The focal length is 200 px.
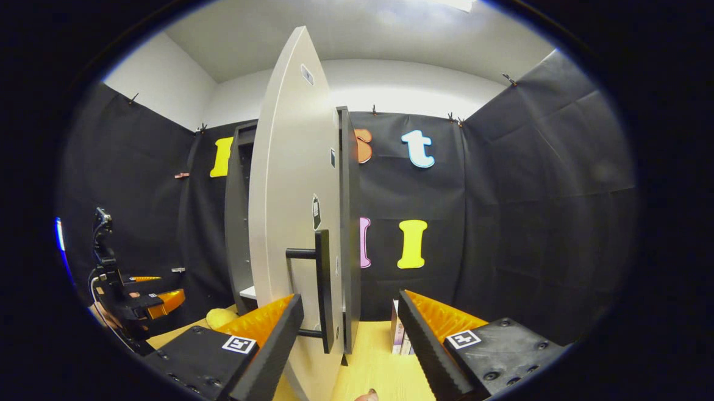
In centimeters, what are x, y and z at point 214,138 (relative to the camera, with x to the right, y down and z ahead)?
(-96.1, -49.9, 101.0)

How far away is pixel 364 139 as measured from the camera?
102.0 cm

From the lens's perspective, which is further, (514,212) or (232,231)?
(514,212)

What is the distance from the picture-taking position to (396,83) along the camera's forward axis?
3.777 feet

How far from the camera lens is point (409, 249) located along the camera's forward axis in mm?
928

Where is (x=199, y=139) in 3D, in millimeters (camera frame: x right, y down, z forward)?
(-1115, -514, 1001)

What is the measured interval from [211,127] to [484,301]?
211.2 centimetres

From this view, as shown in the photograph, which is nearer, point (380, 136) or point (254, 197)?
point (254, 197)

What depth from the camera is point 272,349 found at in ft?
0.205

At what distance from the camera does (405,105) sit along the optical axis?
110.8cm

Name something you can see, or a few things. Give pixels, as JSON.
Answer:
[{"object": "door", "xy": [287, 227]}]

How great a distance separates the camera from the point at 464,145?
1.001m

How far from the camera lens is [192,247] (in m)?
0.836

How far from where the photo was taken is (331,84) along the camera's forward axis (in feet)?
3.788

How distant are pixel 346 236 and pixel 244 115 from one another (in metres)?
1.278

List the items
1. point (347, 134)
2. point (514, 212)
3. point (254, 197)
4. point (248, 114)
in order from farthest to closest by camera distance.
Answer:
point (248, 114) > point (514, 212) > point (347, 134) > point (254, 197)

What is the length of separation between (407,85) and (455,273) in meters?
1.417

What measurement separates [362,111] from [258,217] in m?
1.119
